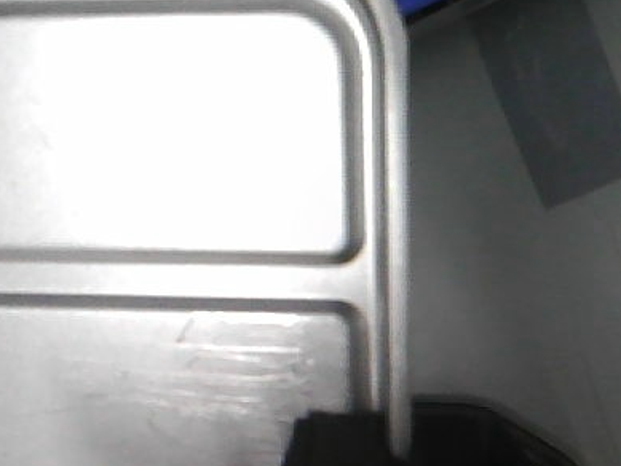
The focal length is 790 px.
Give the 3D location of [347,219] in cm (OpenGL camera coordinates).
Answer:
(0.6, 0.2, -12.6)

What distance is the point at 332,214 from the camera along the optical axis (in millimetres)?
127

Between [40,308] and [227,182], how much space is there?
4.1cm

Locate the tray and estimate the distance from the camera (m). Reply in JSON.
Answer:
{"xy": [120, 219], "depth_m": 0.134}

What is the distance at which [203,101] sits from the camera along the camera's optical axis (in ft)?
0.42

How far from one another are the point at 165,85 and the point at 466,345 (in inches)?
35.55

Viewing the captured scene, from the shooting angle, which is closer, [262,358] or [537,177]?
[262,358]

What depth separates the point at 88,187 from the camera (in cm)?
13.4

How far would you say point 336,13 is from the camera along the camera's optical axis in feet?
0.39

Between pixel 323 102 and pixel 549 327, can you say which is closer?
pixel 323 102

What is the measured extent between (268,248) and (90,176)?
31mm

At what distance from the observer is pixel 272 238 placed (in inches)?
5.09

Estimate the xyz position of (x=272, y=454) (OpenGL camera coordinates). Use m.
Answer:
(-0.007, -0.038, -0.135)

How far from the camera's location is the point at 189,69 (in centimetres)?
12.8

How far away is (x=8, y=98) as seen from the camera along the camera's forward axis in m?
0.13

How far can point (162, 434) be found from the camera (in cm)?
14.0

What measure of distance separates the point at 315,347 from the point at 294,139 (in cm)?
3.4

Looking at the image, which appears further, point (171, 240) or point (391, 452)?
point (171, 240)
